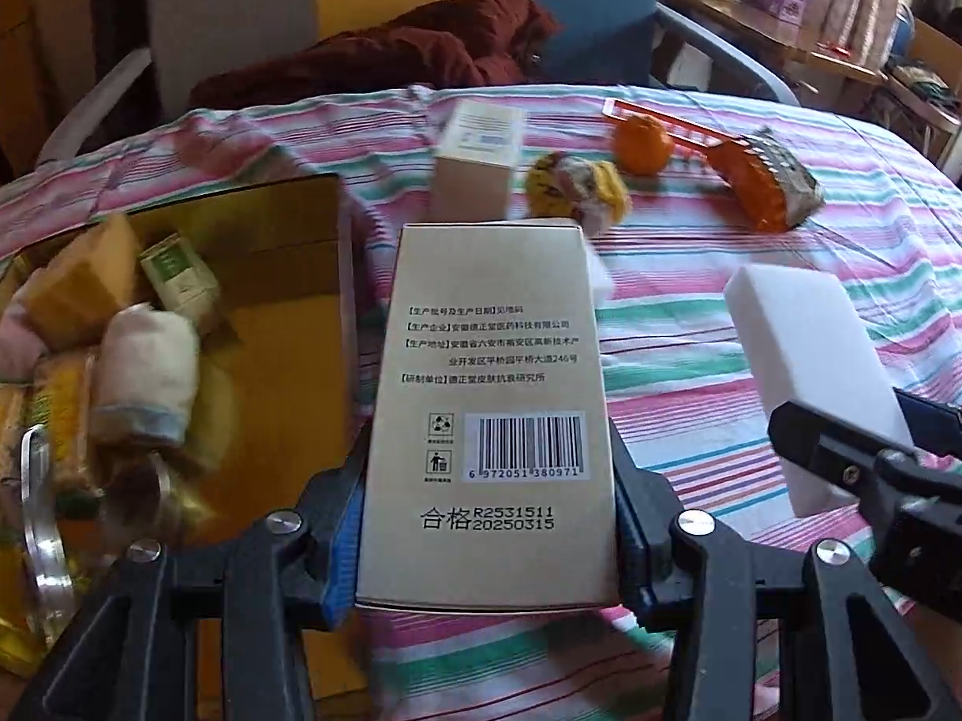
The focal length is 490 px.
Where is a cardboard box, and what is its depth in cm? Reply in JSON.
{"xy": [491, 509], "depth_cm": 8.8}
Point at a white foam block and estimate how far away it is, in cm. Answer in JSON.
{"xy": [802, 334], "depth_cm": 15.9}
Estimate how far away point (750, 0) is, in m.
1.140
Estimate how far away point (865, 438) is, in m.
0.111
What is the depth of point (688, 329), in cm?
27.3
